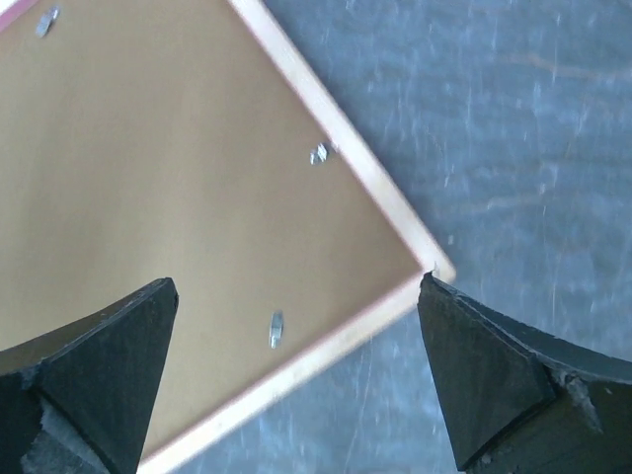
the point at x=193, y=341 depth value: 0.299m
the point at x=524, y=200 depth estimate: 0.289m
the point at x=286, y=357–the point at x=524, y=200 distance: 0.193m
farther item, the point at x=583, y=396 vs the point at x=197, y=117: The point at x=197, y=117
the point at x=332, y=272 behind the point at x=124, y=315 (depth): 0.190m
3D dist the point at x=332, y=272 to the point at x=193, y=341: 0.110m
